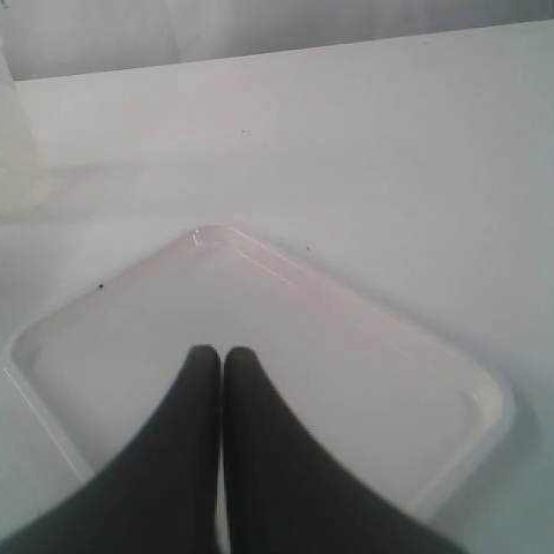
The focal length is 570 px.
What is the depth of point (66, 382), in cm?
33.3
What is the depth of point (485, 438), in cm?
26.0
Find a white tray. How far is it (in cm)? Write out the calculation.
Pixel: (330, 335)
Endpoints: (14, 337), (510, 394)
Span in the image = sqrt((510 - 14)^2 + (394 - 337)^2) = 499 px
Physical span: about 27.7 cm
Distance from the camera = focal length * physical span / span in the image = 570 * 27.7 / 499 = 31.6 cm
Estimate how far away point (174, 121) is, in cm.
60.6
